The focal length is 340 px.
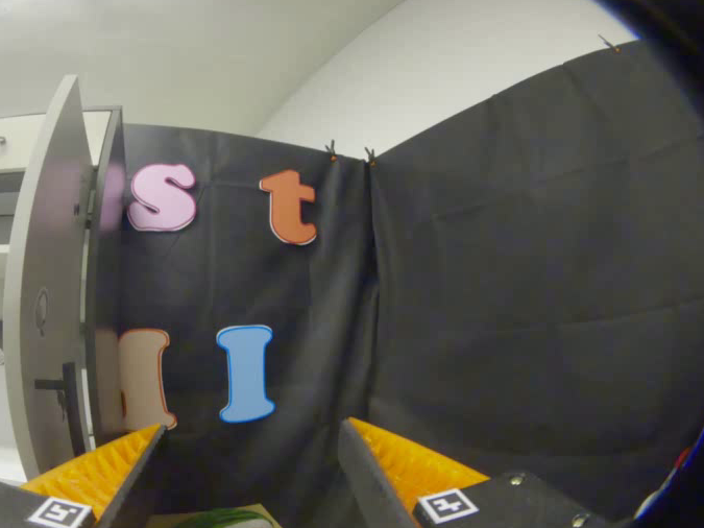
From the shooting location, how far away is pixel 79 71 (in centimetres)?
123.0

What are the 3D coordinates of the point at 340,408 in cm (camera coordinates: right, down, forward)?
(-1.1, 50.0, 95.2)

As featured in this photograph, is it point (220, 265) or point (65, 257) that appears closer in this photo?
point (65, 257)

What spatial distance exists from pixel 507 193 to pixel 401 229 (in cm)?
39.9

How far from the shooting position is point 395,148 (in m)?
1.19

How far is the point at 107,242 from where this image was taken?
0.47 metres

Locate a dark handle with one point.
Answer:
(70, 387)

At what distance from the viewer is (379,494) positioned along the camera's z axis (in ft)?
0.29

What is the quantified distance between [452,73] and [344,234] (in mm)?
908

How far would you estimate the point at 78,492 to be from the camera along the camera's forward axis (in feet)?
0.18

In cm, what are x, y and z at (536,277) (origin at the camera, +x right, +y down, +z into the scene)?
(46.0, 2.4, 73.4)

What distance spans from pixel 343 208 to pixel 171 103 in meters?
1.81

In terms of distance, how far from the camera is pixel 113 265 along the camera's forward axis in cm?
54.9

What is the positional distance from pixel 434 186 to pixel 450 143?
17.3cm

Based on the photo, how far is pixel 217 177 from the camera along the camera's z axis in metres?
0.90

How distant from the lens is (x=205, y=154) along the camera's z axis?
90.3 centimetres

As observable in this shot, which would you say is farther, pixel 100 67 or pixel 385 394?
pixel 100 67

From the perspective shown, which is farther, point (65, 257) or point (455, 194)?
point (455, 194)
